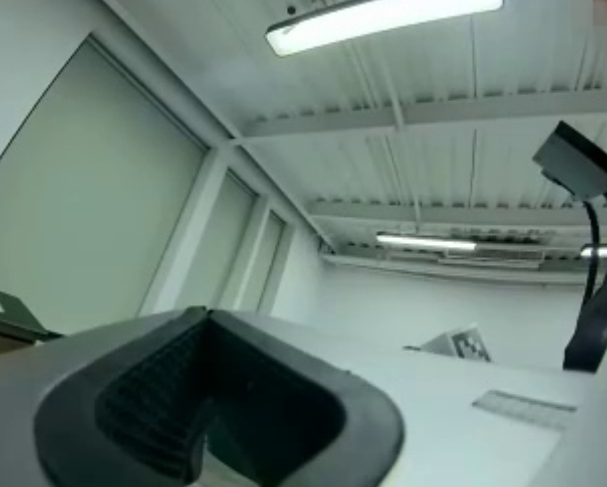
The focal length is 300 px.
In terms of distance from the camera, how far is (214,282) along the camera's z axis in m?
3.307

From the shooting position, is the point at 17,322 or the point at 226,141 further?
the point at 226,141

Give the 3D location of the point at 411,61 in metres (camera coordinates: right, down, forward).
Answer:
(0.796, -1.164, 1.863)

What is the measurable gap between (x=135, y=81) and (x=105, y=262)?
1501 millimetres

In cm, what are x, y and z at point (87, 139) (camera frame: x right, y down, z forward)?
(-149.6, -68.0, 167.5)

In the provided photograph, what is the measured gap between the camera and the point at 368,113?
2371 mm

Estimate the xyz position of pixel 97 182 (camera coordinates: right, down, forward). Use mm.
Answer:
(-1470, -391, 1825)

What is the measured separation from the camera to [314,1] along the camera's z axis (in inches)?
58.57

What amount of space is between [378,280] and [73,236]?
4.837 m

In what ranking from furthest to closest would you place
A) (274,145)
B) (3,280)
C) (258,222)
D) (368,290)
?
(368,290) > (258,222) > (274,145) > (3,280)

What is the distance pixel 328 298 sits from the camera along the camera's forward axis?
5.699 metres

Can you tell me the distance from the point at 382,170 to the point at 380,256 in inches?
92.81

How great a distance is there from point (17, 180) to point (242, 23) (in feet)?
6.092

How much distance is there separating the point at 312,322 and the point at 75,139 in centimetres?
481.5

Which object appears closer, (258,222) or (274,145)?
(274,145)

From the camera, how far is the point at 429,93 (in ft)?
6.958

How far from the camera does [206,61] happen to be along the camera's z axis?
208.6cm

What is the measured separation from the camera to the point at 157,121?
7.355 ft

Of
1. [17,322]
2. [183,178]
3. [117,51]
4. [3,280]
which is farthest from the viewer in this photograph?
[183,178]

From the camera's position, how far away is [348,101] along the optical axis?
2.353m

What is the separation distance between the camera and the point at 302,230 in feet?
15.788

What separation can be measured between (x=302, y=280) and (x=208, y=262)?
2098mm

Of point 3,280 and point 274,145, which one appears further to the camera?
point 274,145
